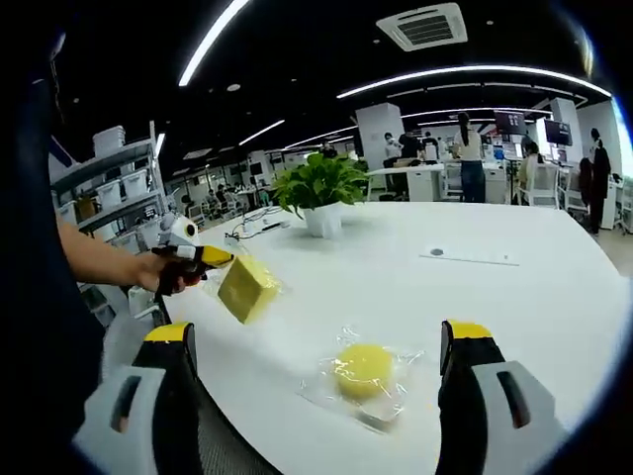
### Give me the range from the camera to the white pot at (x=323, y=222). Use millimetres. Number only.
790

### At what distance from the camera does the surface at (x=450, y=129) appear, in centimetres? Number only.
460.0

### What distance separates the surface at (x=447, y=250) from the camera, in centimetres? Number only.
50.8

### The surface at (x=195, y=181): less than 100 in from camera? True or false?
False.

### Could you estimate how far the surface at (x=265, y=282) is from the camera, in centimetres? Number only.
25.0

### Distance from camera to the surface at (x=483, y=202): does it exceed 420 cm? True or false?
False.

